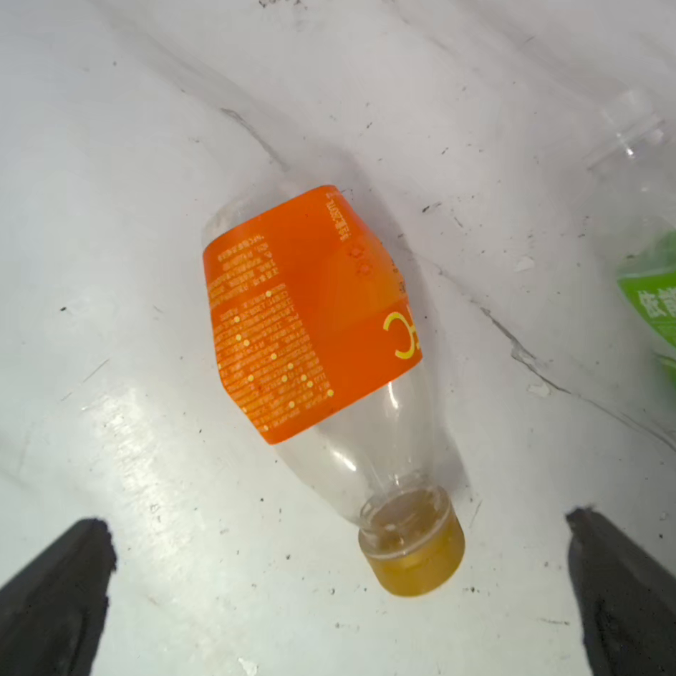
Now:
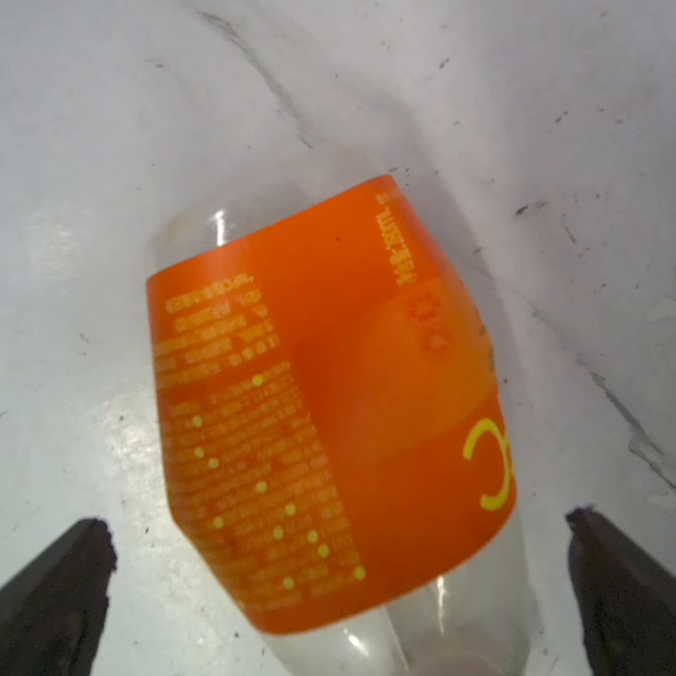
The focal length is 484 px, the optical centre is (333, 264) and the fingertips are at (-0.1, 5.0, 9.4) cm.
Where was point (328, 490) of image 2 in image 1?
[310, 353]
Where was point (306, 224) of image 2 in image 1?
[288, 208]
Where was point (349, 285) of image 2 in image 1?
[314, 240]
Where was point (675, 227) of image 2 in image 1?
[524, 212]
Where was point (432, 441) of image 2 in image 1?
[365, 320]
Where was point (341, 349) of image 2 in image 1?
[312, 274]
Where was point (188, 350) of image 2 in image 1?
[231, 279]
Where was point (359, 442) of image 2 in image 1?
[325, 324]
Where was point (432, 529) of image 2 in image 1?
[369, 367]
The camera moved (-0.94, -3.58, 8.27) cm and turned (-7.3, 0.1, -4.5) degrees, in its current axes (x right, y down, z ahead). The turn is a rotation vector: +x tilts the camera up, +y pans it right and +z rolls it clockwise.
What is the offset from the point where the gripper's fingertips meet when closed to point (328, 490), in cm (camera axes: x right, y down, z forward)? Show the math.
Match in image 1: (310, 353)
Lens distortion: small
Without the rotation = (310, 353) rotated by (7.3, -0.1, 4.5) degrees = (305, 288)
Disparity in y = 288 − 490 = -202 px
Pixels from centre = 288 − 264 = 24 px
Depth = (focal length × move down − pixels from centre × move ahead) / disparity = (484 × (-3.58) − 24 × 8.27) / (-202) = (-1732.72 − 198.48) / (-202) = -1931.2 / (-202) = 9.6 cm
Right of the camera ≈ -0.1 cm
Down from the camera ≈ 4.2 cm
From the fingertips = (right, down, depth) − fingertips = (-0.1, 4.2, 9.6) − (-0.1, 5.0, 9.4) = (0.0, -0.8, 0.2) cm
Is that point where the fingertips would close? yes
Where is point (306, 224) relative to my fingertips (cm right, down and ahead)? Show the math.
Match in image 1: (288, 208)
Lens distortion: small
Without the rotation = (288, 208) rotated by (7.3, -0.1, 4.5) degrees = (293, 141)
Disparity in y = 141 − 224 = -83 px
Pixels from centre = 141 − 264 = -123 px
Depth = (focal length × move down − pixels from centre × move ahead) / disparity = (484 × (-3.58) − (-123) × 8.27) / (-83) = (-1732.72 − (-1017.21)) / (-83) = -715.51 / (-83) = 8.6 cm
Right of the camera = (x − centre x) × depth / focal length = (306 − 333) × 8.6 / 484 = -0.5 cm
Down from the camera = (y − centre y) × depth / focal length = (224 − 264) × 8.6 / 484 = -0.7 cm
From the fingertips = (right, down, depth) − fingertips = (-0.5, -0.7, 8.6) − (-0.1, 5.0, 9.4) = (-0.4, -5.7, -0.8) cm
Is that point where the fingertips would close? no
